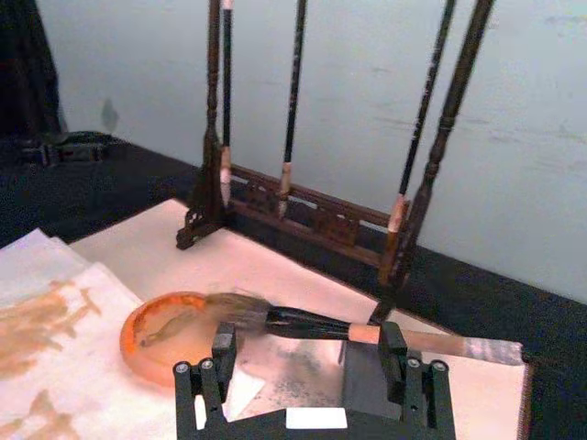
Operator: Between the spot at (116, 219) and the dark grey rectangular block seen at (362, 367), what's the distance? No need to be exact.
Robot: 16 inches
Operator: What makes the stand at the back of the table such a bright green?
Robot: It's dark brown, not green.
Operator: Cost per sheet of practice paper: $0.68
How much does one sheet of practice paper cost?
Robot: $0.68
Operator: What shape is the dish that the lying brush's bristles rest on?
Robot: Round
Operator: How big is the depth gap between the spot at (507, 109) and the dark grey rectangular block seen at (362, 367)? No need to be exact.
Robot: 5 inches
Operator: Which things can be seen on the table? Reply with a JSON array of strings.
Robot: ["brush stand", "hanging brushes", "lying brush", "dish", "dark grey block", "painted paper", "white mat"]
